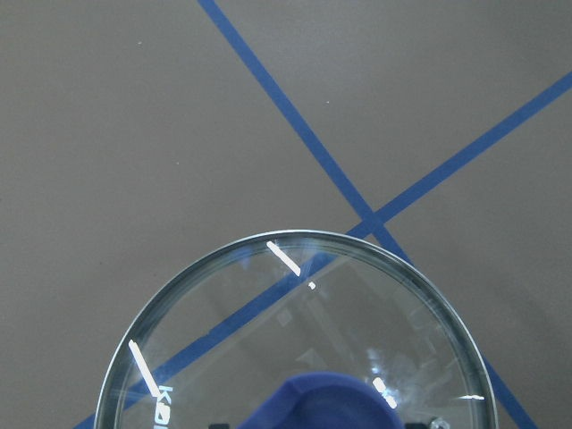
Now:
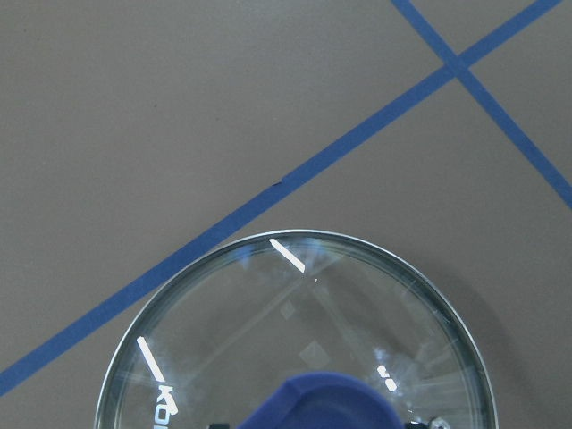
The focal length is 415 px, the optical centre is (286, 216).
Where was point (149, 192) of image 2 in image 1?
[91, 343]
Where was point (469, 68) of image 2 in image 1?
[385, 223]
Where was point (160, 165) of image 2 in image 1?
[102, 318]
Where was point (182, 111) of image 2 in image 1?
[123, 267]
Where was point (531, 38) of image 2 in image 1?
[445, 193]
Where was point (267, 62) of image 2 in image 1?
[201, 219]
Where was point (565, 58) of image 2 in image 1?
[476, 212]
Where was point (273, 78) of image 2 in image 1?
[206, 235]
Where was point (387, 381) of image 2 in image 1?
out of view
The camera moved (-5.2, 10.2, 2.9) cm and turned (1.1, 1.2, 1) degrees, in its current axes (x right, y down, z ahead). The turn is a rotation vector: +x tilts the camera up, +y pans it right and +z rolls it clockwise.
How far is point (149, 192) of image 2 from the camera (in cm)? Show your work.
In image 1: (91, 343)
Lens distortion: small
Corrected for the turn = (91, 343) rotated by (-1.1, -1.2, -1) degrees = (81, 357)
Parallax in y = 357 - 192 = 165 px
Pixels from centre = 357 - 216 = 141 px
Depth = (focal length * move down - pixels from centre * move ahead) / parallax = (415 * 10.2 - 141 * 2.9) / 165 = (4233 - 408.9) / 165 = 3824.1 / 165 = 23.2 cm
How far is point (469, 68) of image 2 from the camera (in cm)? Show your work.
In image 1: (385, 223)
Lens distortion: small
Corrected for the turn = (385, 223) rotated by (-1.1, -1.2, -1) degrees = (376, 229)
Parallax in y = 229 - 68 = 161 px
Pixels from centre = 229 - 216 = 13 px
Depth = (focal length * move down - pixels from centre * move ahead) / parallax = (415 * 10.2 - 13 * 2.9) / 161 = (4233 - 37.7) / 161 = 4195.3 / 161 = 26.1 cm
